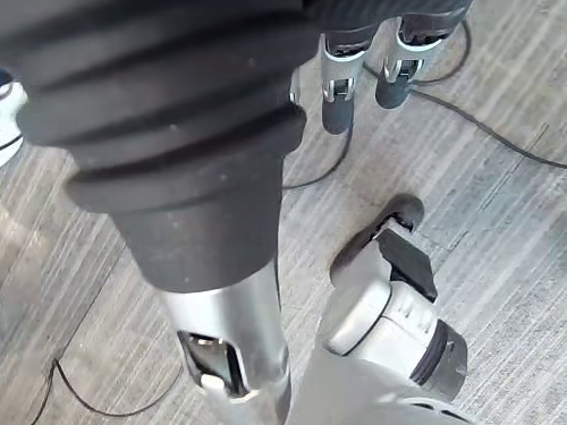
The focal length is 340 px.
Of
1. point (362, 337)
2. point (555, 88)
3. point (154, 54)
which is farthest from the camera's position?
point (555, 88)

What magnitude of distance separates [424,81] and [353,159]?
0.498 ft

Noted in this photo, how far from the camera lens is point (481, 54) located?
1.801 ft

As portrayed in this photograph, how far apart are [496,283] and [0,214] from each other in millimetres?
915

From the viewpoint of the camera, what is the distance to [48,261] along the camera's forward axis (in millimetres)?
628

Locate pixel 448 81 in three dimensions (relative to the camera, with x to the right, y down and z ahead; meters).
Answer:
(0.246, -0.197, 0.552)

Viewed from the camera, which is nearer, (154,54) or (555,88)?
(154,54)

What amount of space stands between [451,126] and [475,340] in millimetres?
353

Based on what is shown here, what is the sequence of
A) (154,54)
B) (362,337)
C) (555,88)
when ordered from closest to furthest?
1. (154,54)
2. (362,337)
3. (555,88)

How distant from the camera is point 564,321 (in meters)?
0.59

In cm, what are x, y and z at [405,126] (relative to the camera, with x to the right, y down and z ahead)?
(19.1, -13.5, 57.2)

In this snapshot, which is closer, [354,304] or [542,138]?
[354,304]

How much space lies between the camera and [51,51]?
46mm

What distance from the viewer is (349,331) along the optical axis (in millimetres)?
260

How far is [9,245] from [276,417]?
732 millimetres

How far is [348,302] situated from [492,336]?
17.71 inches

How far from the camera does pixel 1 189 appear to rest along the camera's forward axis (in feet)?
2.06

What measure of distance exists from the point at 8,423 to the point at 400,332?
83.4 centimetres

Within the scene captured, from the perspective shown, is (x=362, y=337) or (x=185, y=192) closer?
(x=185, y=192)

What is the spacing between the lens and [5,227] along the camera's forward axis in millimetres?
631

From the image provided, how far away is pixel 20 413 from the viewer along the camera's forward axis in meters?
0.64

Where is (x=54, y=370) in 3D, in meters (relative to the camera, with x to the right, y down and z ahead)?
(-0.457, 0.316, 0.634)

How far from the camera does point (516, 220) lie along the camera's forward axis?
0.58m
